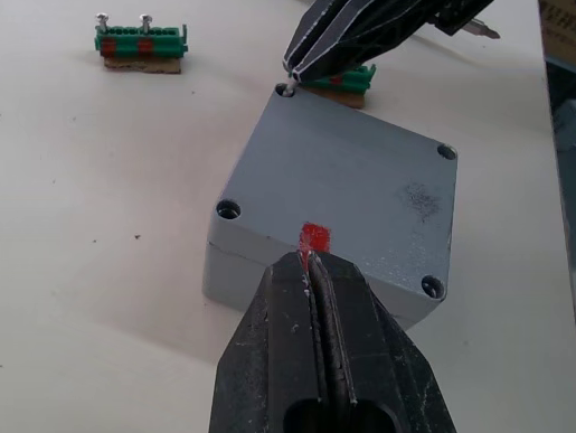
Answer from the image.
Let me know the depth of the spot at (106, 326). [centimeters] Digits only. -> 16.0
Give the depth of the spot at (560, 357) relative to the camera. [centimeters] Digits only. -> 20.1
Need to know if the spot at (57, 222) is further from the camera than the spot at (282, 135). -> yes
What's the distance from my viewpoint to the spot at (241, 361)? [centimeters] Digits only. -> 6.4
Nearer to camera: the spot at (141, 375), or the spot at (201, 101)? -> spot at (141, 375)
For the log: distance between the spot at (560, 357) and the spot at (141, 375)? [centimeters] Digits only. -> 18.2
